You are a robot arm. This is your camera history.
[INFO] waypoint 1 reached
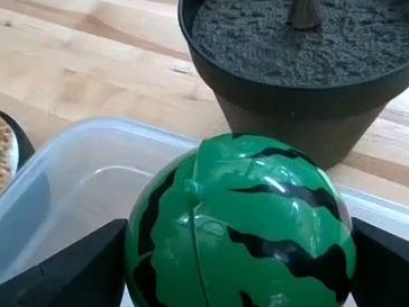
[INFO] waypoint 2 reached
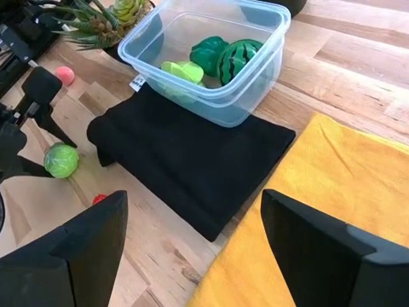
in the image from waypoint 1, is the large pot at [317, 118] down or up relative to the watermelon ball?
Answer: up
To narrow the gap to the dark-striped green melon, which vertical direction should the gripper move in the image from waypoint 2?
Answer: up
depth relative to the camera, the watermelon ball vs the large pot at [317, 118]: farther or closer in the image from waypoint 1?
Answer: closer
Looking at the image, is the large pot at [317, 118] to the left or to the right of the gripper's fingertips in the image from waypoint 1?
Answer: right
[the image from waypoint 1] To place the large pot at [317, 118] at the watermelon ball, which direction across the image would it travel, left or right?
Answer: left
